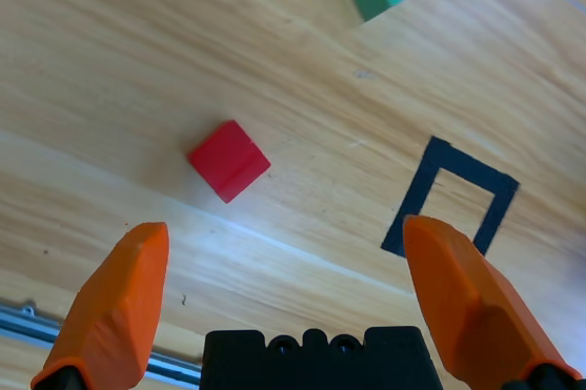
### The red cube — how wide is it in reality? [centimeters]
about 4.0 cm

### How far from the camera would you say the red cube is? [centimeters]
about 27.5 cm

